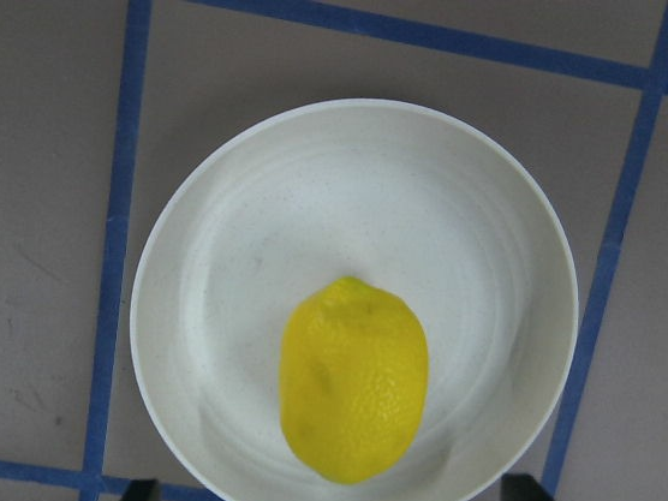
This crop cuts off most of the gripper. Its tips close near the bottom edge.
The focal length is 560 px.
Before approaching the lemon, how far must I move horizontally and vertically to be lined up? Round it. Use a full sentence.
To line the gripper up with the lemon, it should move 1 centimeter right and 3 centimeters up.
How far should the end effector advance along its axis to be level with the bowl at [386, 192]? Round it. Use a full sentence.
Depth-wise, along the approach, the bowl lies in front of the fingers by 11 centimeters.
Which direction and how far sideways to align the fingertips with the bowl? Round it. Use a full sentence.
Compared with the fingertips, the bowl sits off to the side by 3 centimeters right.
